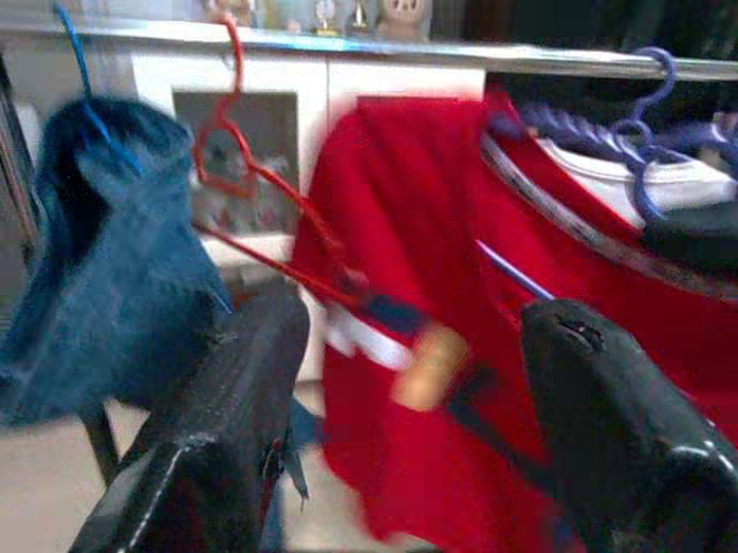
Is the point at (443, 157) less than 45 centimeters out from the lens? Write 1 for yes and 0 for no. 1
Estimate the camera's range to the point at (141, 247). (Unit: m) 0.282 meters.
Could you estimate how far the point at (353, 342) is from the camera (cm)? 36.8 centimeters.
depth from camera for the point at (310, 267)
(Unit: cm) 37.5 centimeters.
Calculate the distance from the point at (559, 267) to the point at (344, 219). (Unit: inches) 5.9 inches.
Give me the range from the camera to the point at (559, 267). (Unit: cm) 29.6 centimeters.
